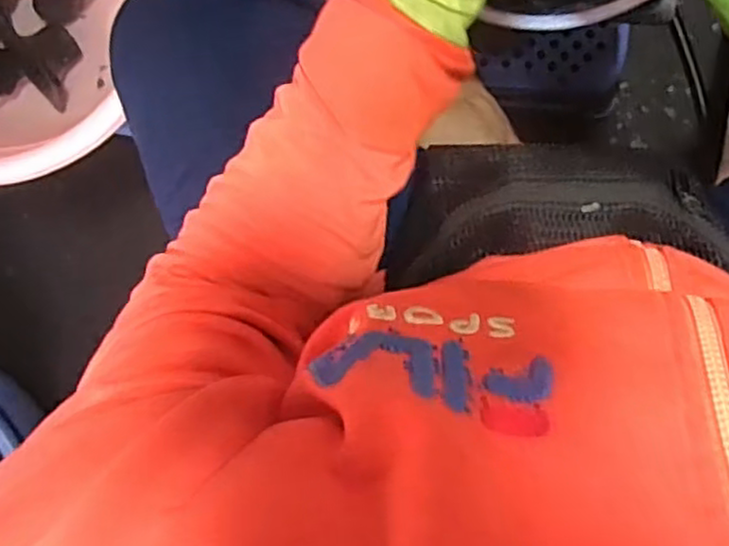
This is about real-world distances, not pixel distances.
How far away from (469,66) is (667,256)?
12.6cm

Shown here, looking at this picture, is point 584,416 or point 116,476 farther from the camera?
point 584,416

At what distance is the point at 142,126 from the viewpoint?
504mm

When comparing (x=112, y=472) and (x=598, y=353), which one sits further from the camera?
(x=598, y=353)

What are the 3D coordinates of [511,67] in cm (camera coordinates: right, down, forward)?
(17.0, -23.9, 79.3)

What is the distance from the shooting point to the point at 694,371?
231 millimetres

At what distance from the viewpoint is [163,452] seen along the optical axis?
188 millimetres

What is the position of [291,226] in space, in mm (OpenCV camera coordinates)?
(-33, -23, 326)

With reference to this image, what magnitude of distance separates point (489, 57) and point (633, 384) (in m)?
0.632

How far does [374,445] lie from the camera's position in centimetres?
19.3

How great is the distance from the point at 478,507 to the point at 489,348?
0.206 feet

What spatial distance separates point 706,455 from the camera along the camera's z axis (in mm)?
205

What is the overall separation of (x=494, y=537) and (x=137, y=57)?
429 mm

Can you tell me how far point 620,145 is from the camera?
1075 mm

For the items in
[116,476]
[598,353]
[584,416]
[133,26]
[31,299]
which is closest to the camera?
[116,476]

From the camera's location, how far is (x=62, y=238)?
1254mm

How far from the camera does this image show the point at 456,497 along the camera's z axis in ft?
0.589

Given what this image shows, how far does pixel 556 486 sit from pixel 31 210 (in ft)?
3.994

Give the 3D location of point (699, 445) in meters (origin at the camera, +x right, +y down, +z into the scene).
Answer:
(0.094, 0.047, 0.208)

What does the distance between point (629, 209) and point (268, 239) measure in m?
0.188

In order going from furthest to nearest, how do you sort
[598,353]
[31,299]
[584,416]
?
[31,299] > [598,353] > [584,416]

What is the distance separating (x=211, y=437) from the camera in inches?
7.80

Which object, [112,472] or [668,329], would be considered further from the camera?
[668,329]
